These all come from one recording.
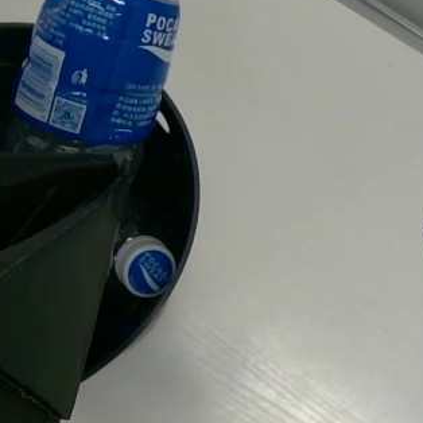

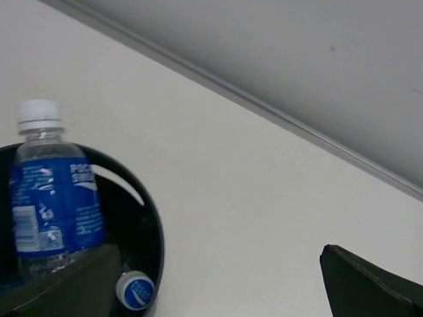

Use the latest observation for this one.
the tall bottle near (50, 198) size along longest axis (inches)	4.7
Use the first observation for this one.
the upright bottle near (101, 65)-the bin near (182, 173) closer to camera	upright bottle
